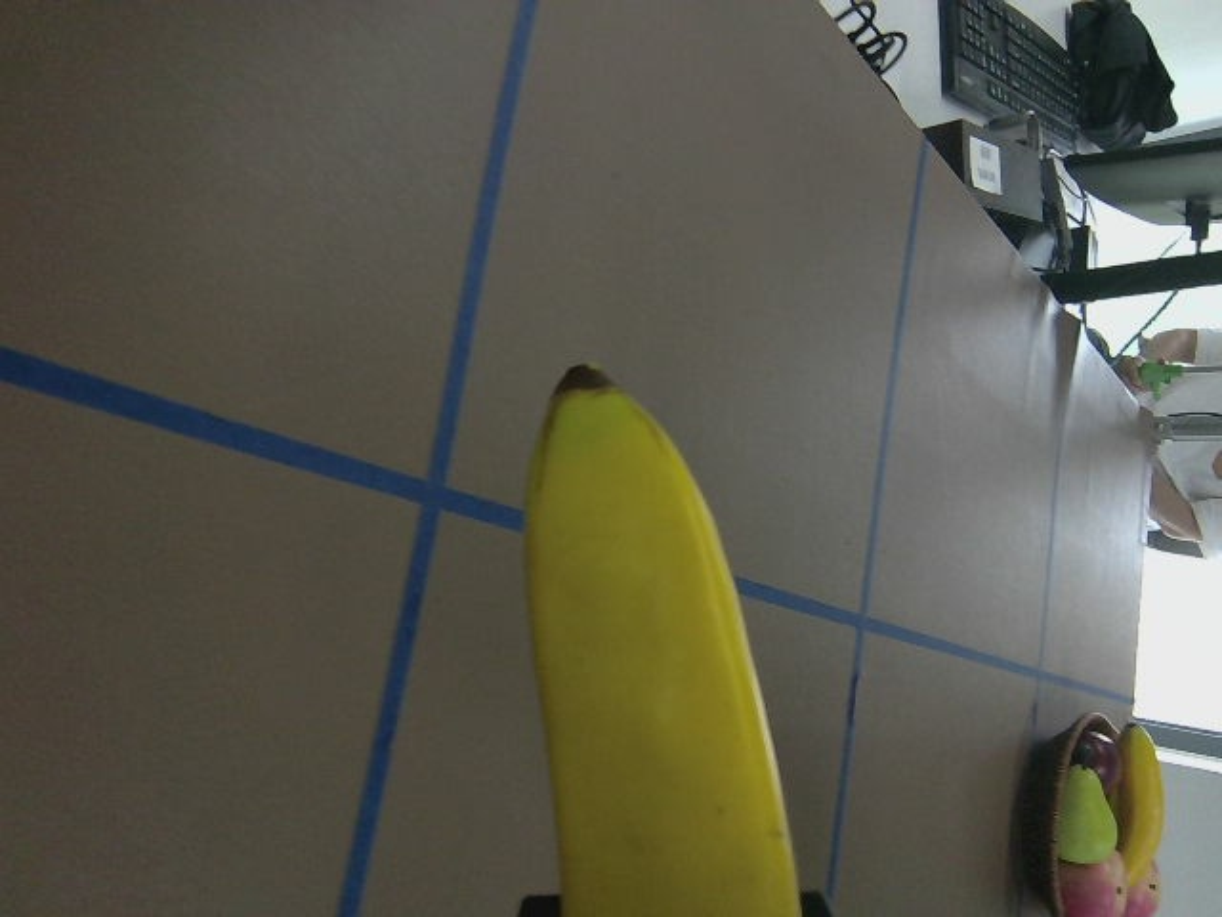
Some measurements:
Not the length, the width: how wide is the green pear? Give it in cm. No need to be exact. roughly 5 centimeters
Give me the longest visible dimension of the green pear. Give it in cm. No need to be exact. roughly 9 centimeters
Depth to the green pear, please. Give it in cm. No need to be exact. roughly 86 centimeters
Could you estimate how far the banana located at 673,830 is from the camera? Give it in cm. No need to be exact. roughly 12 centimeters
